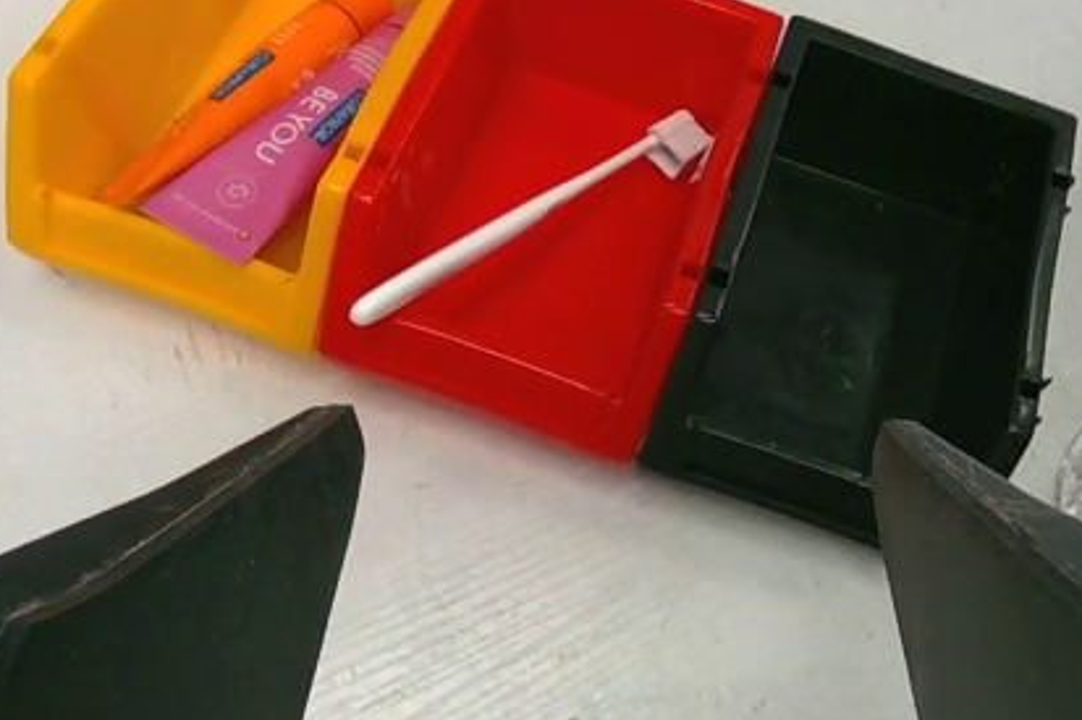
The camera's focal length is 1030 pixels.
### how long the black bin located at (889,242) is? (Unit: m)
around 0.179 meters

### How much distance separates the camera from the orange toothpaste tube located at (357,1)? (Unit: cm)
I'd say 43.0 centimeters.

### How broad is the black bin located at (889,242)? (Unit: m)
I'd say 0.117 meters.

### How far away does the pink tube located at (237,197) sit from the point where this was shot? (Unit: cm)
I'd estimate 37.3 centimeters.

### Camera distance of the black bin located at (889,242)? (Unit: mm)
Looks like 453 millimeters.

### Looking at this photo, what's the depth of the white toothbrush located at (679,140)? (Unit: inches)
Roughly 17.4 inches.

